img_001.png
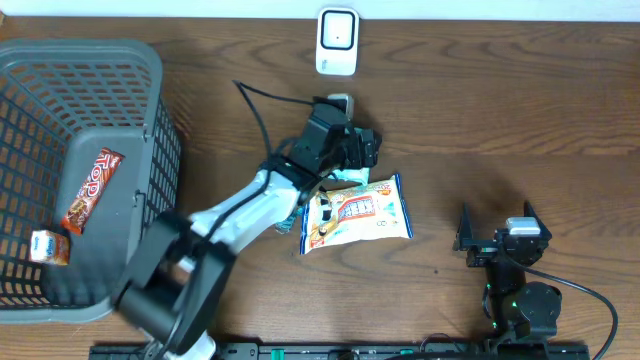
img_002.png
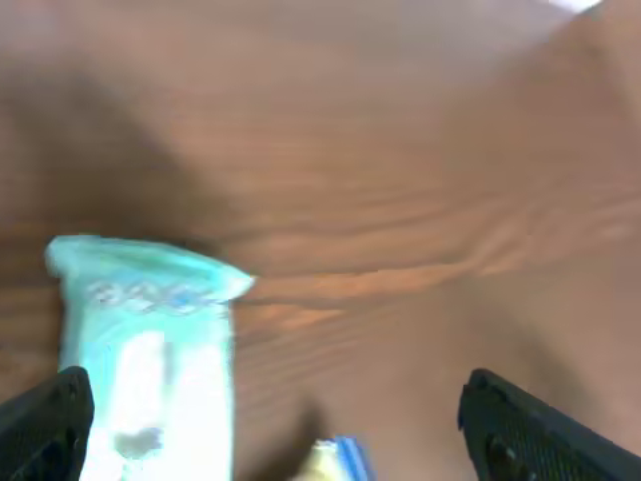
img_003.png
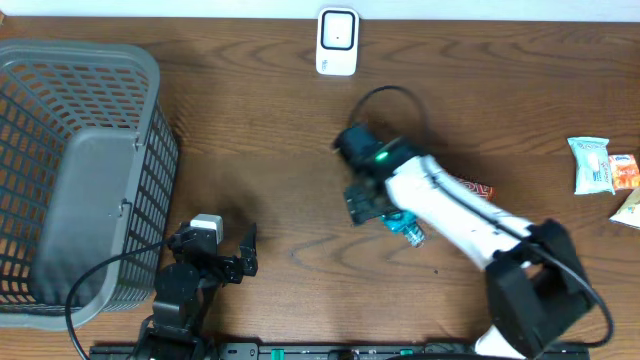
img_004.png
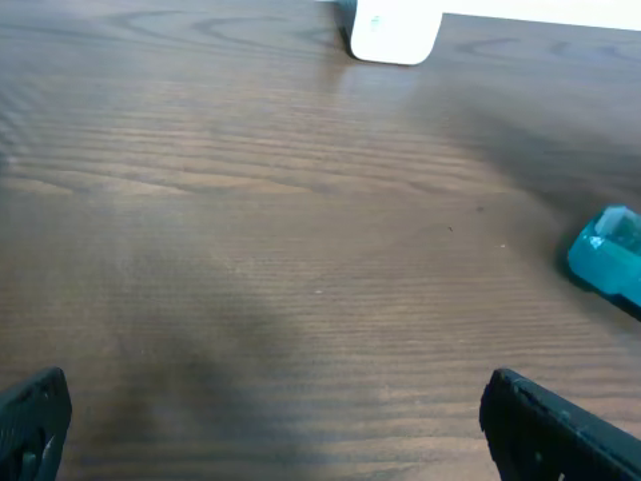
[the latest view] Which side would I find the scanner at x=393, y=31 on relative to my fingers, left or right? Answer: right
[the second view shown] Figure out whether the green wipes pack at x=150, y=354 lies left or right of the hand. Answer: left
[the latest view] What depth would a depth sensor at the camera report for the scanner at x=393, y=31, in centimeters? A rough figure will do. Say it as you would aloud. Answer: forty-two centimetres
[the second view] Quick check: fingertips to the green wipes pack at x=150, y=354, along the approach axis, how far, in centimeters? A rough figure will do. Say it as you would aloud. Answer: five centimetres
